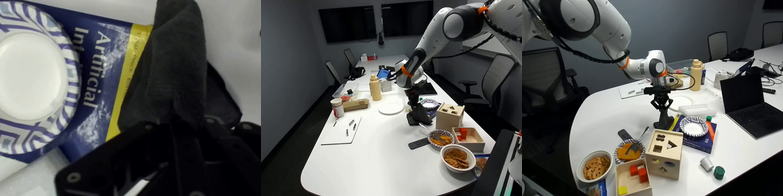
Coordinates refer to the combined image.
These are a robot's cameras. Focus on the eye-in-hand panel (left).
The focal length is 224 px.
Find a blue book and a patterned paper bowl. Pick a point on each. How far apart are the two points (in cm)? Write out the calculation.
Blue book: at (101, 67), depth ≈ 24.0 cm
Patterned paper bowl: at (25, 76), depth ≈ 25.4 cm
Offset across the image ≈ 8.9 cm
Depth offset = 25.4 − 24.0 = 1.4 cm
Straight-line distance = √(offset across the image² + depth offset²) = √(8.9² + 1.4²) = 9.0 cm
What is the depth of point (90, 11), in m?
0.283
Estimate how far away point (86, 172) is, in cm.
8.8
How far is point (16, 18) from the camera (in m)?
0.221
